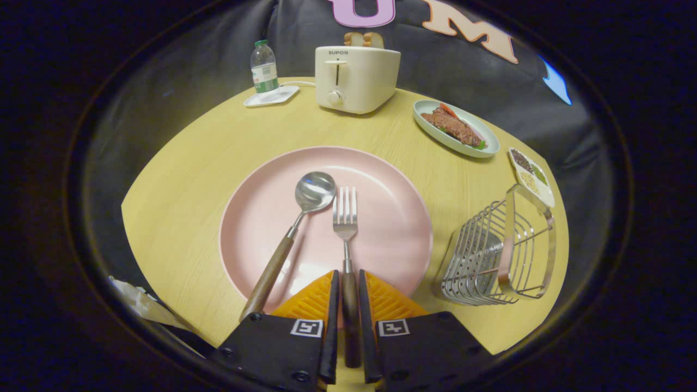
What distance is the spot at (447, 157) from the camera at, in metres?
0.259 m.
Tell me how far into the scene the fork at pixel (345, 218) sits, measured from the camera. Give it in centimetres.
18.2 cm.
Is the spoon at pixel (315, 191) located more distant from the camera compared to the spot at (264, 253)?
Yep.
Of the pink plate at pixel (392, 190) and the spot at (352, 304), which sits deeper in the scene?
The pink plate at pixel (392, 190).
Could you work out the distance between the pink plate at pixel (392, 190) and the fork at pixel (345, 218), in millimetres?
63 mm.
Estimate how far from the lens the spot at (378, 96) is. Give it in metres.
0.285 m.
